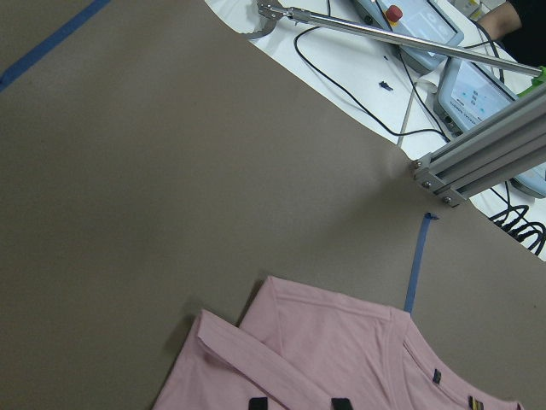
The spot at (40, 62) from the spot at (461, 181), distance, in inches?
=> 16.6 inches
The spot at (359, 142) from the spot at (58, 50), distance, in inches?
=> 12.1 inches
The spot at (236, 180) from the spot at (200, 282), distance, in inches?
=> 3.9 inches
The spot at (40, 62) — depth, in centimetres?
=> 31.4 centimetres
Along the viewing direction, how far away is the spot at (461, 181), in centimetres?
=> 44.1 centimetres
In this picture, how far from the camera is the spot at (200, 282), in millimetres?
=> 304 millimetres
